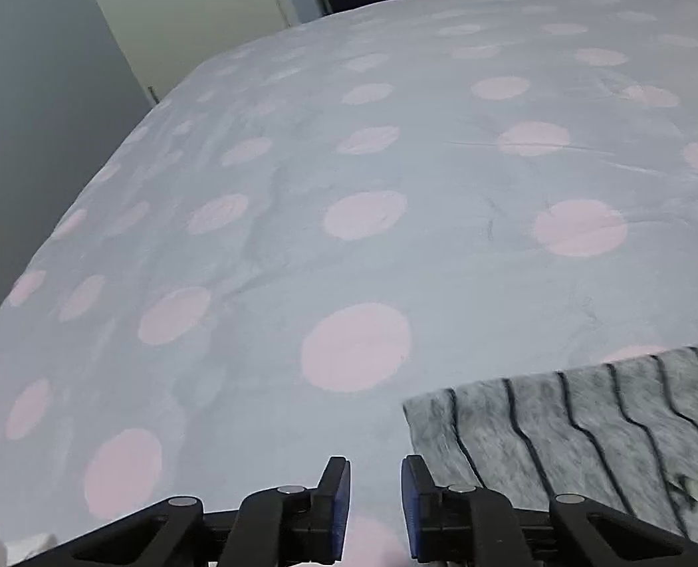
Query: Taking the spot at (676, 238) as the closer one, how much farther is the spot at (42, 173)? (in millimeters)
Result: 1346 millimeters
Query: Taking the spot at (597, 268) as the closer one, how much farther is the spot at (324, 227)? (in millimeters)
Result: 100 millimeters
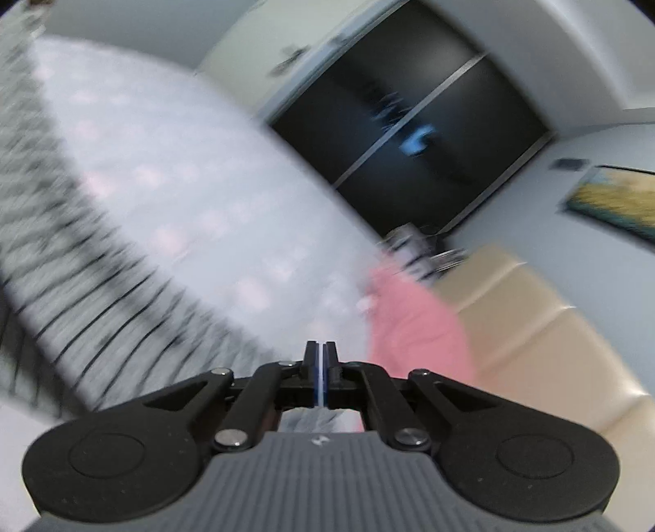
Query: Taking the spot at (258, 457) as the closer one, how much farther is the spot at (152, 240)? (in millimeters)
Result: 417 millimeters
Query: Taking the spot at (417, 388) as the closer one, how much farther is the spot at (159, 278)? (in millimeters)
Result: 349 millimeters
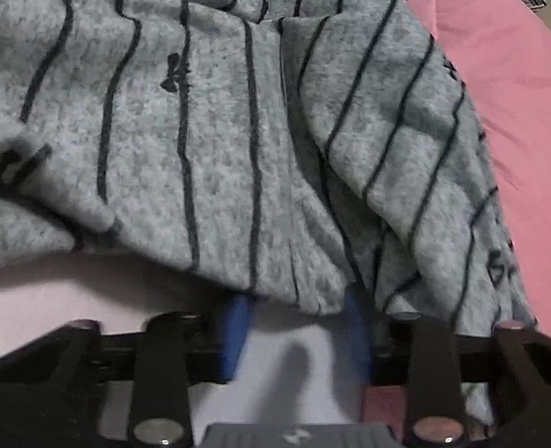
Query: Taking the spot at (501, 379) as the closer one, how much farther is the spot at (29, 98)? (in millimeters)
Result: 33 millimeters
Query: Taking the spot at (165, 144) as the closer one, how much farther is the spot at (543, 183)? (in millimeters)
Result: 216 millimeters
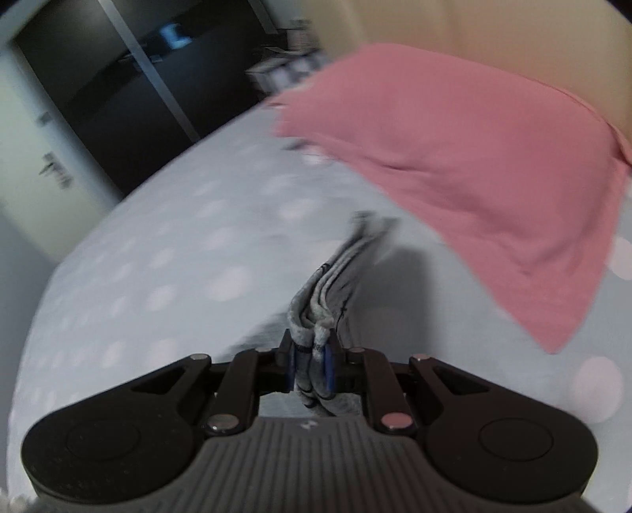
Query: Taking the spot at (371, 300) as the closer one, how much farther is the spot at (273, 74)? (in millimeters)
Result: 972 millimeters
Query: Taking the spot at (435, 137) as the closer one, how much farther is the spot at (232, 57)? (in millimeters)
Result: 1274 millimeters
